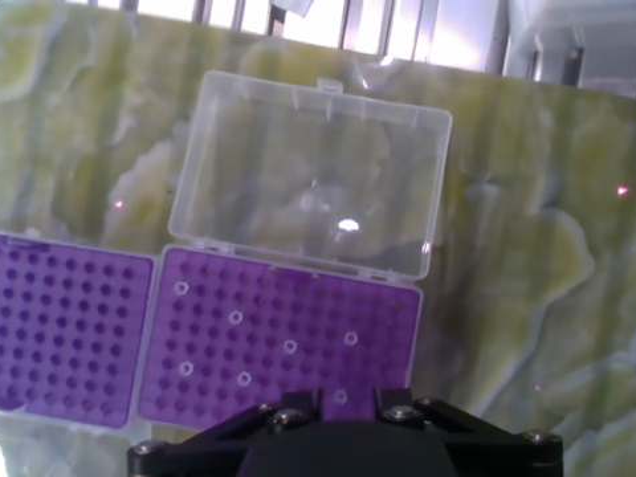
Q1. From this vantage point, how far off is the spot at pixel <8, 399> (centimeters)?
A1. 29.0 centimeters.

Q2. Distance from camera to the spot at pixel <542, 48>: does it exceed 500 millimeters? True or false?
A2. False.

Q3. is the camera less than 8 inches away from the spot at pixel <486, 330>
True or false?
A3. False.

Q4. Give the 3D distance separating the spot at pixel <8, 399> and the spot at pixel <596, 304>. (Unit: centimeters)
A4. 29.4 centimeters.

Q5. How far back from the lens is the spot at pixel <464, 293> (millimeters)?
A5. 314 millimeters.

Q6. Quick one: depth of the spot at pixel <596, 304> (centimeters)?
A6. 30.8 centimeters.

